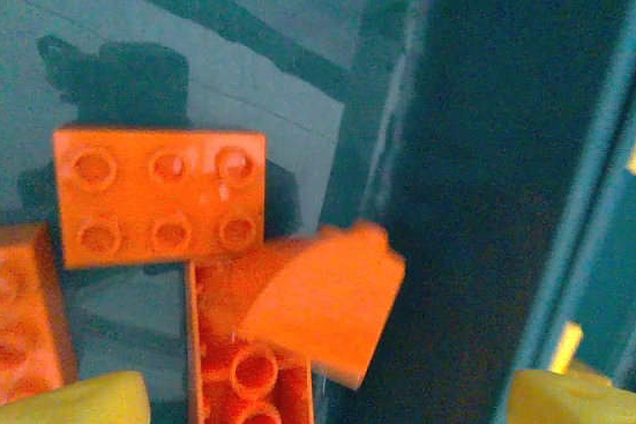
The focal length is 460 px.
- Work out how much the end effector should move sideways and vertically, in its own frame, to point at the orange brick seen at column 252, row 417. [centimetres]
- 2.1 cm to the left, then 3.3 cm down.
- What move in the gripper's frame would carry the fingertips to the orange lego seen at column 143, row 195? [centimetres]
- 4.4 cm to the left, then 3.1 cm up, then 3.2 cm forward.
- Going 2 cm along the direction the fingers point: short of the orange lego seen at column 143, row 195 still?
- Yep.
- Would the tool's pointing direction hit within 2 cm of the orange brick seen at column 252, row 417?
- Nope.
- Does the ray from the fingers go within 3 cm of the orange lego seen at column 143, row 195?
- Nope.
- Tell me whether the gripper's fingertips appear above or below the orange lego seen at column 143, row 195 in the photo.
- Below.
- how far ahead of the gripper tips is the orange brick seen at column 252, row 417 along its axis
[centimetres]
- ~2.3 cm.
